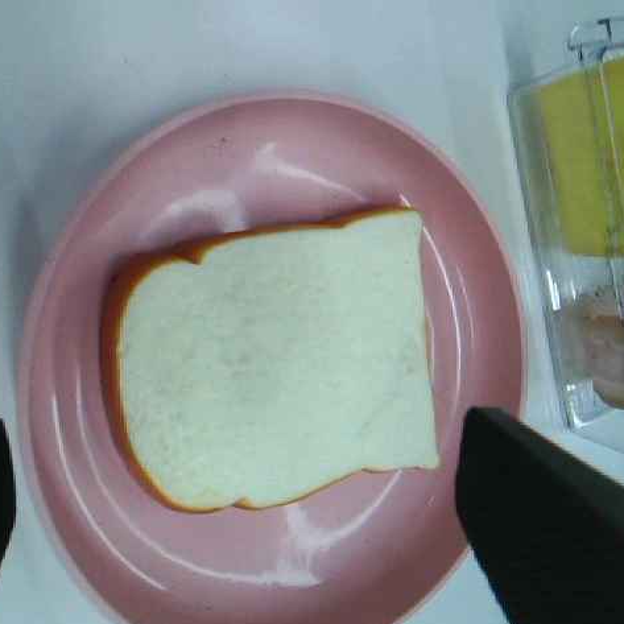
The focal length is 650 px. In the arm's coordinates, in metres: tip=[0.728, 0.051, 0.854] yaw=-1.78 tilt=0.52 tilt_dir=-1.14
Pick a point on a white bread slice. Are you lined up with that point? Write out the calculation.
White bread slice: at (265, 355)
Spot straight below the gripper: (83, 359)
Error right in the picture ≈ 0.060 m
Error up in the picture ≈ 0.001 m
Picture right, in the arm's axes = (cos(yaw), sin(yaw)) = (cos(-1.78), sin(-1.78)) = (-0.208, -0.978)
Picture up, in the arm's axes = (-sin(yaw), cos(yaw)) = (0.978, -0.208)
Move = error right · picture right + error up · picture up = 0.060 · (-0.208, -0.978) + 0.001 · (0.978, -0.208) = (-0.012, -0.059) m
Goal = tip + move = (0.728, 0.051) + (-0.012, -0.059) = (0.716, -0.008) m
Length of the move = √((-0.012)² + (-0.059)²) = 0.060 m
Lined up (within 0.02 m)? 0.060 ≥ 0.02, so no
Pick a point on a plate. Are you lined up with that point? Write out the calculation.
Plate: at (344, 560)
Spot straight below the gripper: (83, 359)
Error right in the picture ≈ 0.109 m
Error up in the picture ≈ -0.089 m
Picture right, in the arm's axes = (cos(yaw), sin(yaw)) = (cos(-1.78), sin(-1.78)) = (-0.208, -0.978)
Picture up, in the arm's axes = (-sin(yaw), cos(yaw)) = (0.978, -0.208)
Move = error right · picture right + error up · picture up = 0.109 · (-0.208, -0.978) + (-0.089) · (0.978, -0.208) = (-0.110, -0.088) m
Goal = tip + move = (0.728, 0.051) + (-0.110, -0.088) = (0.618, -0.037) m
Length of the move = √((-0.110)² + (-0.088)²) = 0.141 m
Lined up (within 0.02 m)? 0.141 ≥ 0.02, so no
